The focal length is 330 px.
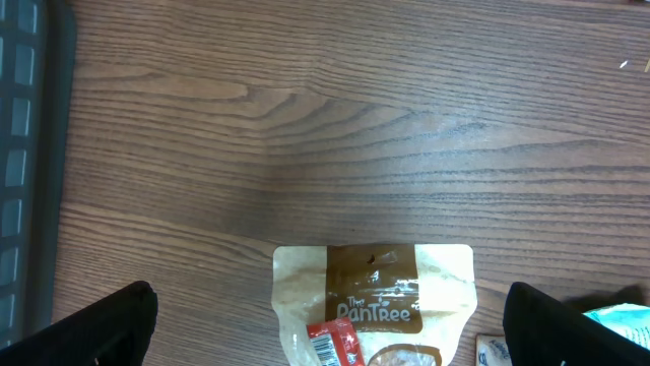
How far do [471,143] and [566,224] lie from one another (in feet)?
0.30

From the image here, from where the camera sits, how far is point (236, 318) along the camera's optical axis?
27.8 centimetres

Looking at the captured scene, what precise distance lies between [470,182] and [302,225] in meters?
0.14

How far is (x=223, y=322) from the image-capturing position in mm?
279

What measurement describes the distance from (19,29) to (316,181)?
0.23 meters

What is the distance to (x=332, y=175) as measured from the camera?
10.31 inches

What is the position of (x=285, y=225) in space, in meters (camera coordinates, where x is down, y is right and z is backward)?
(0.033, -0.033, -0.268)

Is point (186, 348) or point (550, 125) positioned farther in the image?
point (186, 348)

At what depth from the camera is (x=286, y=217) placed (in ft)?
0.88

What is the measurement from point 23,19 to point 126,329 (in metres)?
0.26

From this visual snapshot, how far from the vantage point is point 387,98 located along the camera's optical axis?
254 mm

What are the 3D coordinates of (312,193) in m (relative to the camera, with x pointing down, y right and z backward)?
(0.008, -0.011, -0.264)

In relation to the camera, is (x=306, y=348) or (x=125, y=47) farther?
(x=125, y=47)

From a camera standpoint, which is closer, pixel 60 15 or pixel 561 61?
pixel 561 61

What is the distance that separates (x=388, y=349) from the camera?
0.24 m

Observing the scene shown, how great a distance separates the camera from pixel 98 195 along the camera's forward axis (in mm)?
285

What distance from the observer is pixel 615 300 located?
245mm

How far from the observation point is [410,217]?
0.844ft

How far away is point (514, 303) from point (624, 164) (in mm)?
230

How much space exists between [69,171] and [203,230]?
0.13m

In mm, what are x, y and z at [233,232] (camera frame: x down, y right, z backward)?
(40, -77, -273)
